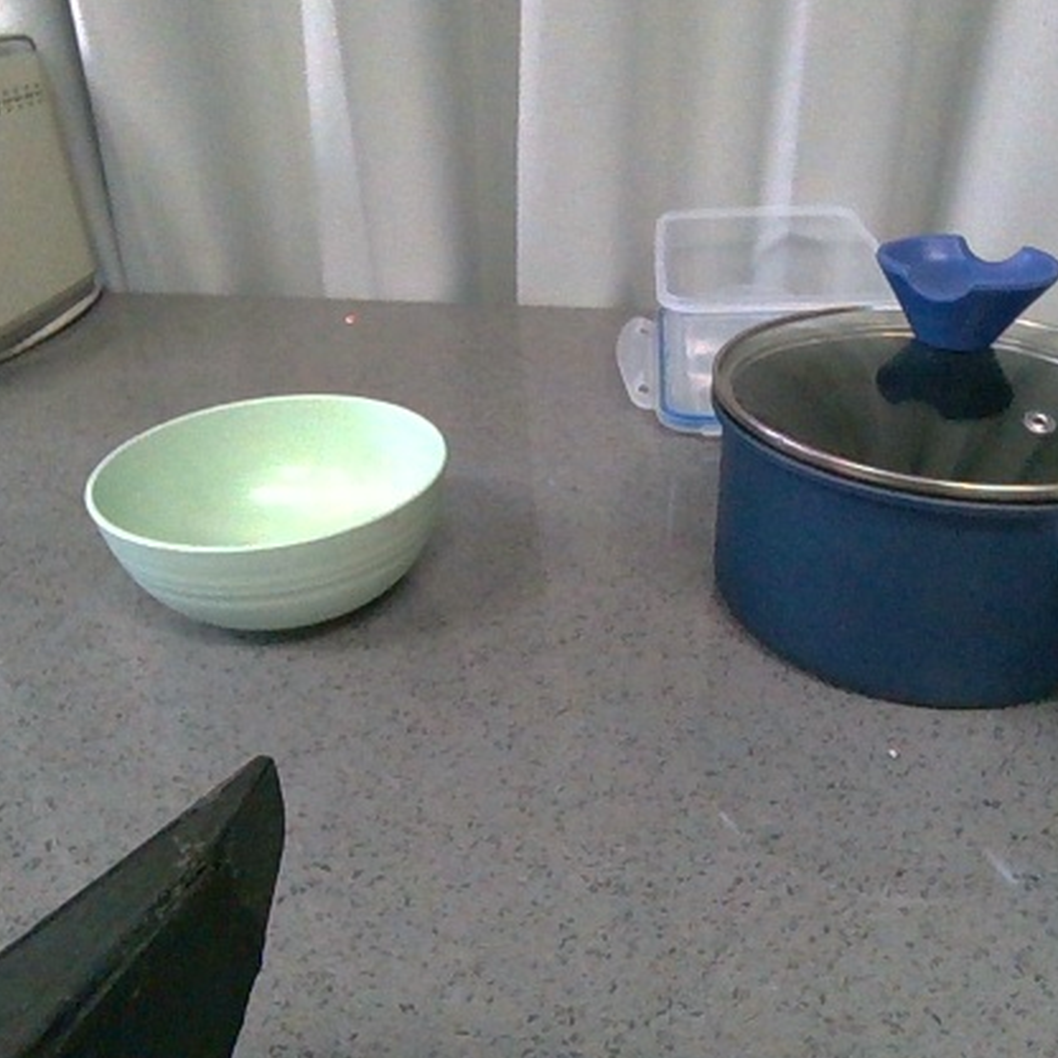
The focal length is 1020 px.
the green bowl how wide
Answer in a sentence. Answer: From the image, the width of the green bowl is estimated at 12.0 cm.
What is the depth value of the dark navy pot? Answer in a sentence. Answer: In this image, the depth of the dark navy pot is roughly 29.3 cm.
